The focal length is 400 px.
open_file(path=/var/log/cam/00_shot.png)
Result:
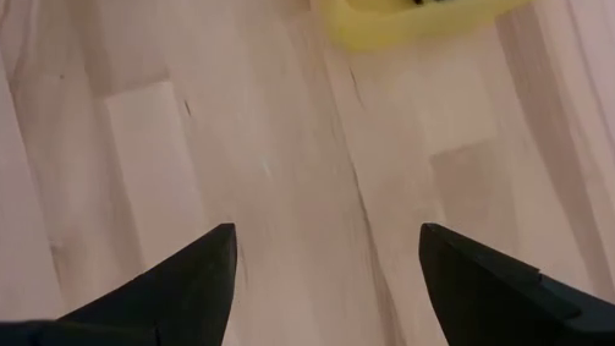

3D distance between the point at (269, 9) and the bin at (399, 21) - 8.8cm
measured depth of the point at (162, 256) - 22.9cm
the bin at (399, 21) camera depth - 19.0cm
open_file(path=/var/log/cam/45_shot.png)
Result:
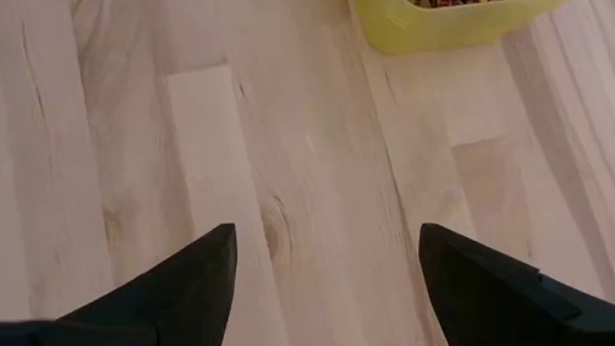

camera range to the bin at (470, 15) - 23.6cm
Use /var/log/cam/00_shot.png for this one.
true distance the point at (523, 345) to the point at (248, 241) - 18.1cm
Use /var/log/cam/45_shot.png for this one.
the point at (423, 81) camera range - 28.5cm
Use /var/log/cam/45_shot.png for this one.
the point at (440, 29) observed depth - 25.1cm
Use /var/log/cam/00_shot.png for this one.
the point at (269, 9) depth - 24.0cm
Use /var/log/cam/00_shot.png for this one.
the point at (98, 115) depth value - 22.9cm
